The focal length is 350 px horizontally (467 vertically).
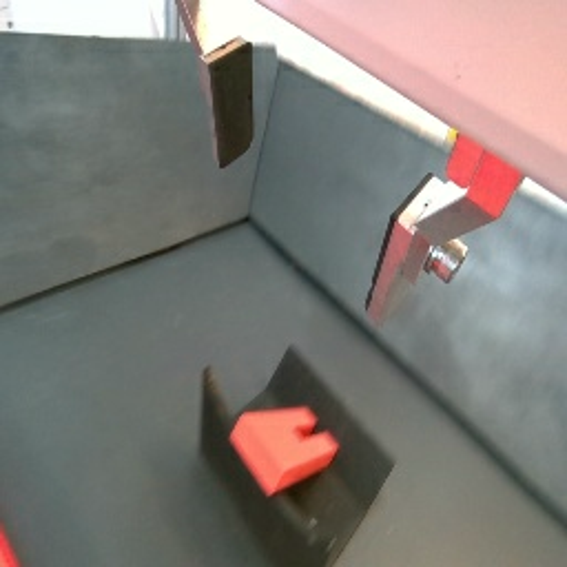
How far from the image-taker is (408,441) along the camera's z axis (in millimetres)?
337

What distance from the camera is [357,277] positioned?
437 millimetres

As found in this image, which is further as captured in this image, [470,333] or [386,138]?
[386,138]

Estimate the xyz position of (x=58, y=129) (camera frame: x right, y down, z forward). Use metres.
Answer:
(-0.241, -0.130, 0.379)

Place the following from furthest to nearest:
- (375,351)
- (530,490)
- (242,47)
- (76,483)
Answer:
(375,351) → (530,490) → (76,483) → (242,47)

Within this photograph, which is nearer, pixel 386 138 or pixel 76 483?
pixel 76 483

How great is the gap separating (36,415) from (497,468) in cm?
42.1

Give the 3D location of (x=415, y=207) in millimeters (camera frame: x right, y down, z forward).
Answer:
(44, -19, 109)

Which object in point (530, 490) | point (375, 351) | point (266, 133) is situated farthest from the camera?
point (266, 133)

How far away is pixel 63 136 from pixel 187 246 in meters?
0.169

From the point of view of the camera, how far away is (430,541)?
0.916 feet

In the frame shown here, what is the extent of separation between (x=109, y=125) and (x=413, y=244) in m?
0.413

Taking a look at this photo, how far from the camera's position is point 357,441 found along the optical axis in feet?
0.951

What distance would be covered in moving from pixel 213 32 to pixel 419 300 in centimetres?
34.5

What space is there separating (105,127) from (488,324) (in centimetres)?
46.7

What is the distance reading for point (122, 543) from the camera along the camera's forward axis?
0.239m

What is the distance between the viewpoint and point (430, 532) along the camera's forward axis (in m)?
0.284

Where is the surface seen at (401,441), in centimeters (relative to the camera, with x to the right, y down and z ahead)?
(12.2, 11.4, 33.6)

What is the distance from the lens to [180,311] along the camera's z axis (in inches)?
15.37

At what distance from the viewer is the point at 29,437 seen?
27.2 centimetres

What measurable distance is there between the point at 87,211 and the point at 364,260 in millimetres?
332

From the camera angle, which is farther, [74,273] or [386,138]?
[386,138]

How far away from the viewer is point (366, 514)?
0.283 m
